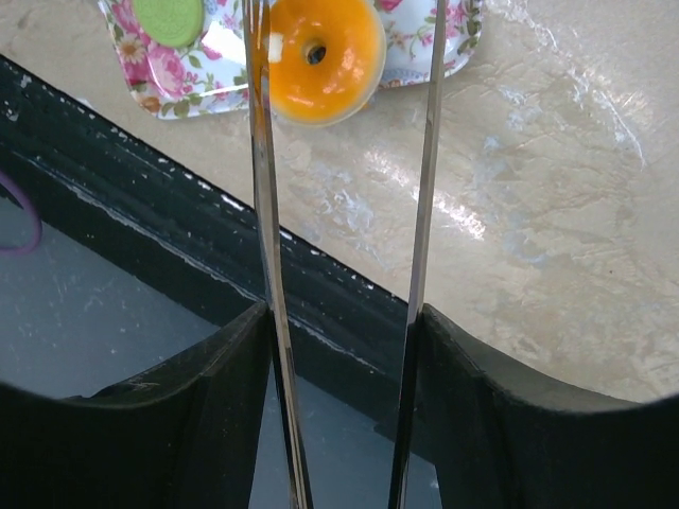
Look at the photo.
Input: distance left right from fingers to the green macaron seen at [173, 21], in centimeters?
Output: Looks like 10 cm left.
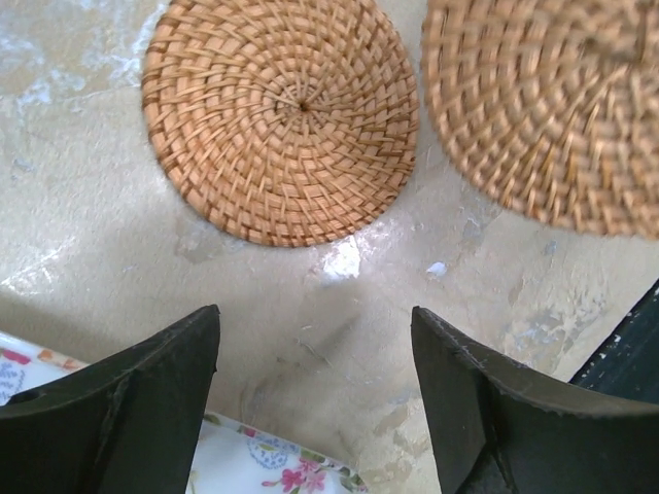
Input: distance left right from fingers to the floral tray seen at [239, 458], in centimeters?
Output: Looks like 3 cm left.
